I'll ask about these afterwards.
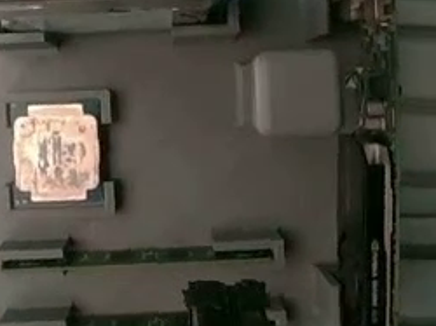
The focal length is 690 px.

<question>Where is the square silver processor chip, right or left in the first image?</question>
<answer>left</answer>
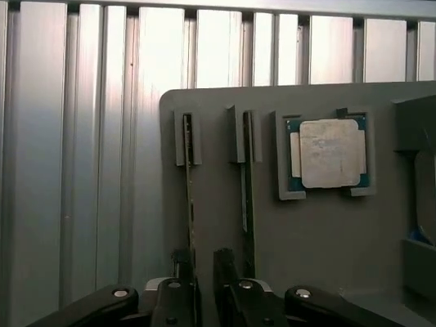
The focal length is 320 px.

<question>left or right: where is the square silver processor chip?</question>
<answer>right</answer>
